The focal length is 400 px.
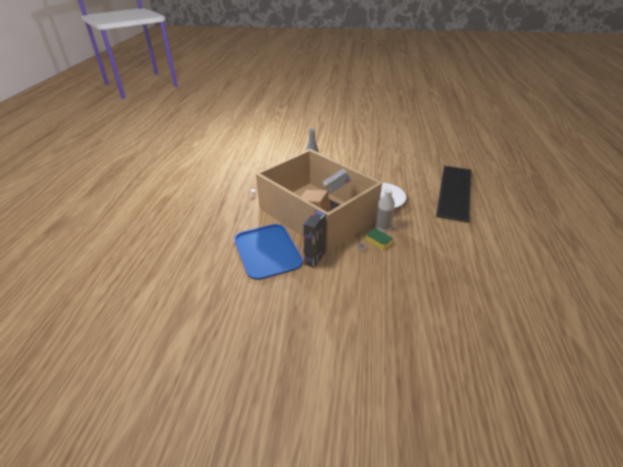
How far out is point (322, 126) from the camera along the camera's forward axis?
2.335 m

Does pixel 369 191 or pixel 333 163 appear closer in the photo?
pixel 369 191

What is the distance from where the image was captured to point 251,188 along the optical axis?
181.0 cm

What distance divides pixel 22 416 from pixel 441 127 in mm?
2253

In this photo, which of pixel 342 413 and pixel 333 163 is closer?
pixel 342 413

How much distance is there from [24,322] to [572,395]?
1.567 metres

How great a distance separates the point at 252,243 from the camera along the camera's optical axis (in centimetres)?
149.7

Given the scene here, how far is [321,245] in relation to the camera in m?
1.395

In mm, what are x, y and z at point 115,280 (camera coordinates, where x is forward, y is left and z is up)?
(1353, 669, -161)

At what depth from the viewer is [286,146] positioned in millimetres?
2140

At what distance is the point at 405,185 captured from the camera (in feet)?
5.970

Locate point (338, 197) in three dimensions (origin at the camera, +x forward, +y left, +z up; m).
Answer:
(1.732, -0.117, 0.155)

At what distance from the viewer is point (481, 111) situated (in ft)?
8.211

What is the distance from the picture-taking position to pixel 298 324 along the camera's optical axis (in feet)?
3.941

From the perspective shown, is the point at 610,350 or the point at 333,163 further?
the point at 333,163

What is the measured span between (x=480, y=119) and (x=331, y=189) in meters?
1.417

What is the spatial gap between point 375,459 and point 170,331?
67.0 cm
